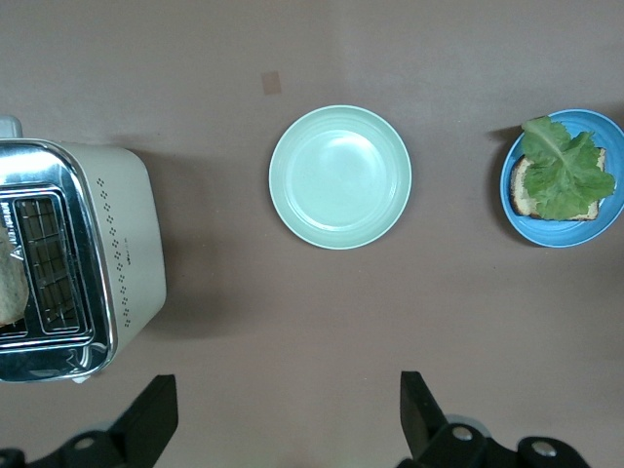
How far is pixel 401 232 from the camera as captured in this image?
0.570 meters

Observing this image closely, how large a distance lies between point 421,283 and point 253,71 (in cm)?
39.7

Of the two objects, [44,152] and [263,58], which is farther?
[263,58]

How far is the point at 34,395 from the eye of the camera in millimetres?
593

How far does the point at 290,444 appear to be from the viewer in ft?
2.068

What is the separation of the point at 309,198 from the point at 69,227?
296mm

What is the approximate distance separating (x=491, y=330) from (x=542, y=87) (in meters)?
0.375

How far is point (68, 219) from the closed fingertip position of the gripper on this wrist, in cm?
31.4

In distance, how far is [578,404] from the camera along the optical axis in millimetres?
641

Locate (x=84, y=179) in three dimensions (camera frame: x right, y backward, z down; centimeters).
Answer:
(-22.5, -36.6, -5.7)

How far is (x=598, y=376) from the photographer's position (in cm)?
63.3

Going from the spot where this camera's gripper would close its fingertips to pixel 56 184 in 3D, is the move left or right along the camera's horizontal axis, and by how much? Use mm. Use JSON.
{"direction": "left", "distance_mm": 236}

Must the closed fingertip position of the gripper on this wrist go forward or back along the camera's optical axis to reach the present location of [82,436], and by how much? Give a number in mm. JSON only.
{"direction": "back", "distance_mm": 60}

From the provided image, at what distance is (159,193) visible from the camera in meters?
0.542

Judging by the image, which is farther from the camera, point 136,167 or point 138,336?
point 138,336

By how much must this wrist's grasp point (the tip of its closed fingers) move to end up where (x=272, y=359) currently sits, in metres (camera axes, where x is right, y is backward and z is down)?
(-0.057, -0.436, 0.130)

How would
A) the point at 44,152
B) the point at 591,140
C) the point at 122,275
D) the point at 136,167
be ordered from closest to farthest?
the point at 44,152 → the point at 122,275 → the point at 136,167 → the point at 591,140

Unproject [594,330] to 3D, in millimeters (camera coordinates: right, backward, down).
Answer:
(459, -616, 151)

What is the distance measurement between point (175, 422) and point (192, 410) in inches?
20.87

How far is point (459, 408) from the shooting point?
0.632 metres

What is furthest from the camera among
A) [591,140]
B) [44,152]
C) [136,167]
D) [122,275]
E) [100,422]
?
[100,422]

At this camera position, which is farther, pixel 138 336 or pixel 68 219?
pixel 138 336

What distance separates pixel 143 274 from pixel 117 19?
0.341 metres

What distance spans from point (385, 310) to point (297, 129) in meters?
0.304

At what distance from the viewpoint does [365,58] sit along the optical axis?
52.1 centimetres

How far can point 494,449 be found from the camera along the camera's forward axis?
4.04 inches

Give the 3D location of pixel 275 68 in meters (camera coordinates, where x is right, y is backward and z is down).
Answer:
(-0.055, -0.518, -0.233)
